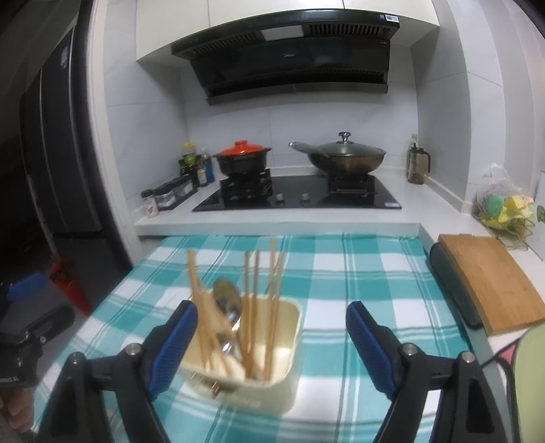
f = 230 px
Could you estimate how far point <100, 163> is from the camera? In centimetres, please. Return JSON.
Answer:
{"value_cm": 62.7}
Estimate the true distance between point <207, 312> and point <403, 190>. In centimetres, please. Return JSON.
Answer:
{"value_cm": 87.7}
From this vantage point, how far off is point <190, 154>? In centimetres, please. Return JSON.
Answer:
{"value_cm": 109.6}
What is the distance between the camera and point <112, 116>? In centimetres, please. Return JSON.
Answer:
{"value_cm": 63.5}
Would you say point <207, 312> is behind point <403, 190>, depth-wise, from the camera's view? Return JSON.
Answer:
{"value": false}
From this vantage point, how far off is point <145, 196>? In centimetres, please. Return JSON.
Answer:
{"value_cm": 79.3}
what is distance of point <412, 203> to the camera
In centimetres, please. Return JSON.
Answer:
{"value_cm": 69.3}
Point <190, 154> is how far from point <100, 163>? In centimetres, please. Return JSON.
Answer:
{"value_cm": 52.6}
